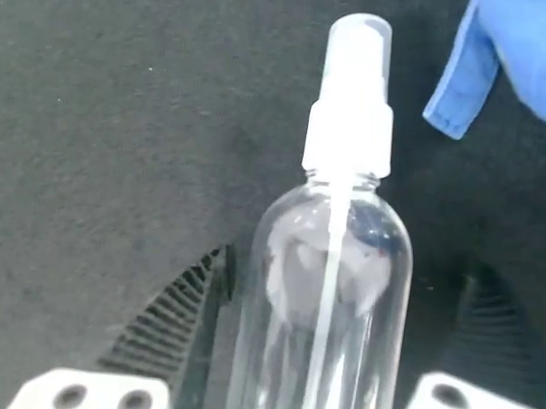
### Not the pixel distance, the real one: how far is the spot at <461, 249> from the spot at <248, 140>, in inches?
2.9

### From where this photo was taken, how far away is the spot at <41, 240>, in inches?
6.6

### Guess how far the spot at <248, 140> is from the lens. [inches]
5.4

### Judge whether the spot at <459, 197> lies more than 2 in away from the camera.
Yes

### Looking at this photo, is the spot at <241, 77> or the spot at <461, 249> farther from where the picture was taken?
spot at <241, 77>

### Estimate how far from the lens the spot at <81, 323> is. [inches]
6.2

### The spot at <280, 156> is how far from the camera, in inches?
5.2

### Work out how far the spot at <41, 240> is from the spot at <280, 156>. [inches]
4.3

